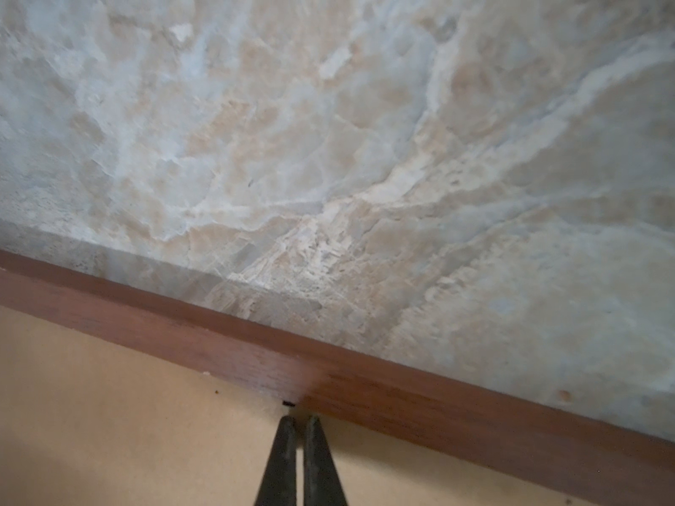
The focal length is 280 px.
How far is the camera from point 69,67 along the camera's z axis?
0.100 meters

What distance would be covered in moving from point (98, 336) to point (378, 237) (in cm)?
10.7

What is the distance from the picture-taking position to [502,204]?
0.089 m

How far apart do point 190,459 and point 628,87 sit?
0.580 feet

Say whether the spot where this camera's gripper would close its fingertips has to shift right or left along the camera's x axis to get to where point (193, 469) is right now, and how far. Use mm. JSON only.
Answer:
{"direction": "left", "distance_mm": 46}

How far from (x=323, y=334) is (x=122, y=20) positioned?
126 mm

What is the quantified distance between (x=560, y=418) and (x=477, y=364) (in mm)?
25

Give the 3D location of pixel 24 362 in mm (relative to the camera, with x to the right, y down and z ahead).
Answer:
(-142, 46, 109)

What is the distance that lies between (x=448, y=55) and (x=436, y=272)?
5.8 cm

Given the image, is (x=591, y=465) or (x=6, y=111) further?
(x=6, y=111)

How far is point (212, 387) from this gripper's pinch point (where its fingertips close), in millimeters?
38

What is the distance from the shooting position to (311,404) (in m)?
0.086

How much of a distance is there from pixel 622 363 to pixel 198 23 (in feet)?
0.534

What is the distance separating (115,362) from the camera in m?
0.104

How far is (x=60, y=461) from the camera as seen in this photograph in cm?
11.1

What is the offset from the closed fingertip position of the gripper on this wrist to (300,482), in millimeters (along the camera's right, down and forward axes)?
(-1, 22, 8)

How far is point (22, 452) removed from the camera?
11.4 cm

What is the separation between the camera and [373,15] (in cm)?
8.9

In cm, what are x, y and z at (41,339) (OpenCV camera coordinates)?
(-13.0, 3.5, 10.7)

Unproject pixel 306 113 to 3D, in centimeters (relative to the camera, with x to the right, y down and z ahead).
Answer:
(-1.1, -4.2, 9.3)

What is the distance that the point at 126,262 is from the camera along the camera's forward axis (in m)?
0.104

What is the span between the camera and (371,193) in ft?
0.305

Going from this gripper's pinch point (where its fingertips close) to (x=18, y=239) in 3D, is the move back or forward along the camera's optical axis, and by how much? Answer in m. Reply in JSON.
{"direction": "forward", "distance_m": 0.019}
